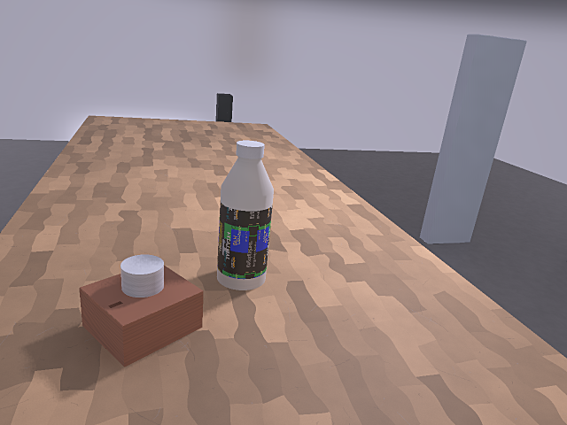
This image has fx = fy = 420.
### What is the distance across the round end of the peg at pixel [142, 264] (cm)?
3.8 centimetres

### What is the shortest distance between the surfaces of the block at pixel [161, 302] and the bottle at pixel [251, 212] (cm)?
6.7 centimetres

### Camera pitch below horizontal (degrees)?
21 deg

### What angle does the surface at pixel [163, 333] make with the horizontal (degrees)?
90 deg

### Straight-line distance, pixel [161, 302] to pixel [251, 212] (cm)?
13.4 centimetres

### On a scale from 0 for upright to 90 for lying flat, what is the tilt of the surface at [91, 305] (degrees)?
1 deg

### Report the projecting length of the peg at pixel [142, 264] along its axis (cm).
2.4 centimetres

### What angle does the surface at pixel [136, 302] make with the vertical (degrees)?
89 deg

